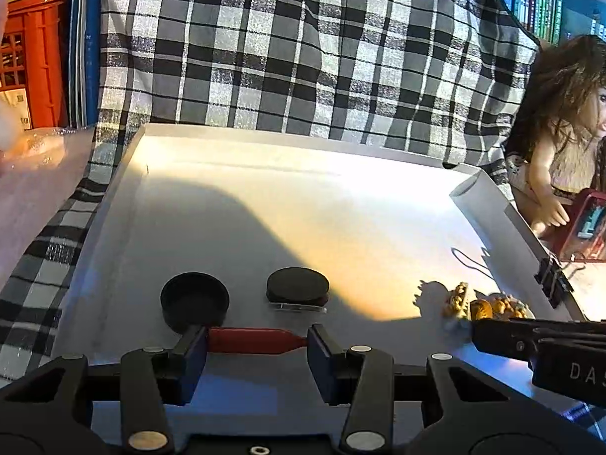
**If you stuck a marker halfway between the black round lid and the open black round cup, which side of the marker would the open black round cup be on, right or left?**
left

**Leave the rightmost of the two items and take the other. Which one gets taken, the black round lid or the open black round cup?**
the open black round cup

